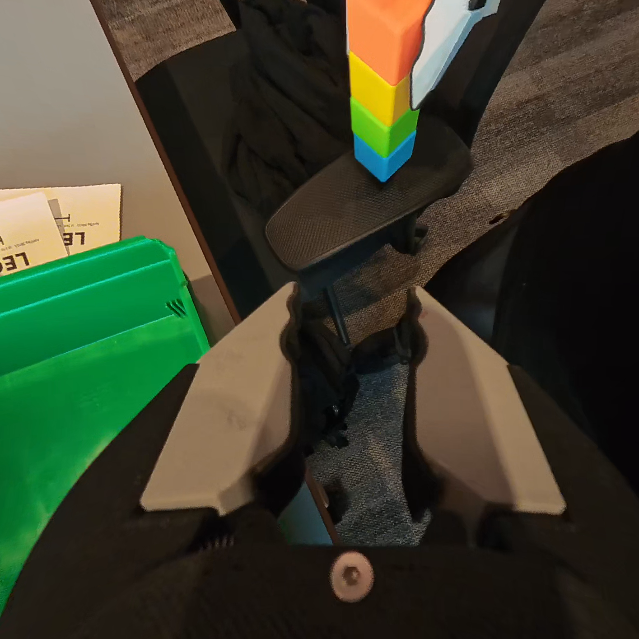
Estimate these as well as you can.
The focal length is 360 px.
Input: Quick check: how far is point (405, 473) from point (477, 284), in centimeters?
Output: 25.8 cm
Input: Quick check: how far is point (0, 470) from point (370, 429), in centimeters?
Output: 83.4 cm
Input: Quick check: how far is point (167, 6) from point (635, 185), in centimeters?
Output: 165.1 cm
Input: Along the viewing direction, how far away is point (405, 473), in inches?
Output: 3.2 in
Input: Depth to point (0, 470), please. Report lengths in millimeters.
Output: 277 mm
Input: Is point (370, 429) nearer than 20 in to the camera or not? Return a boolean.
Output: false
